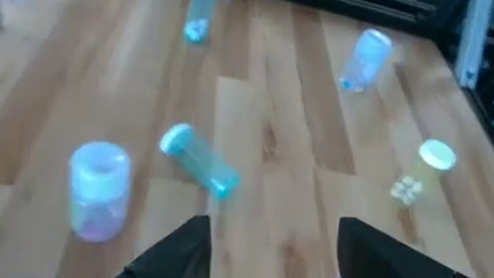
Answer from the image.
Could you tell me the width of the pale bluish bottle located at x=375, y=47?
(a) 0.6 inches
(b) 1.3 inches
b

